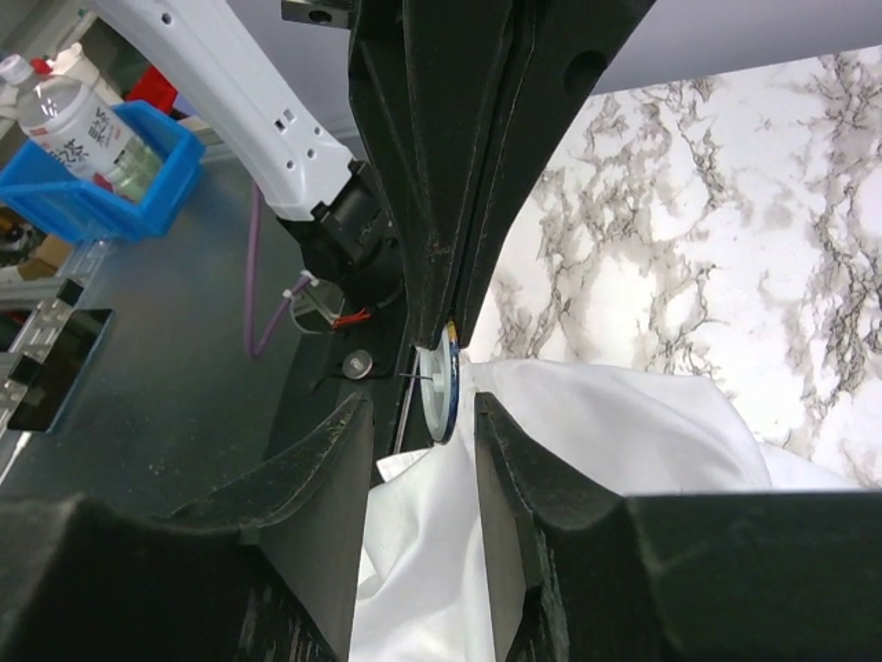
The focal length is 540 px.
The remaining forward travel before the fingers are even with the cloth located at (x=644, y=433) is 6.1 cm.
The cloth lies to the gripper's right.
